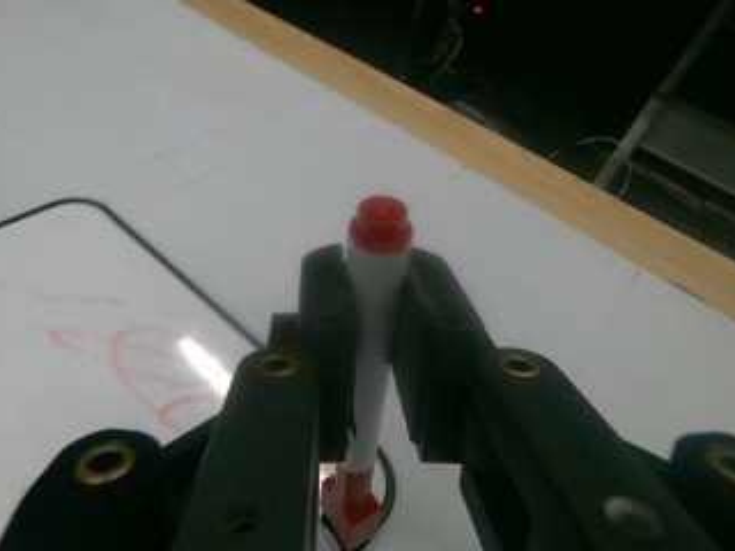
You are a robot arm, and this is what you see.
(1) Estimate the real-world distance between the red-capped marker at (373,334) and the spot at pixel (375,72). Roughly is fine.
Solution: 409 millimeters.
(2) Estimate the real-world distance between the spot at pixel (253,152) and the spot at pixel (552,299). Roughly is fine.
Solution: 188 millimeters.
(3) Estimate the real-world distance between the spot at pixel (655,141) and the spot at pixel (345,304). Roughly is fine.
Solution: 1576 millimeters.
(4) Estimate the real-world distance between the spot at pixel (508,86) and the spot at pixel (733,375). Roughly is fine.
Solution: 1613 millimeters.
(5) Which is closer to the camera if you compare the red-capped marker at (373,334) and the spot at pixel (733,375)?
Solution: The red-capped marker at (373,334).
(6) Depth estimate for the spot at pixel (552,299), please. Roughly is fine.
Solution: 262 millimeters.
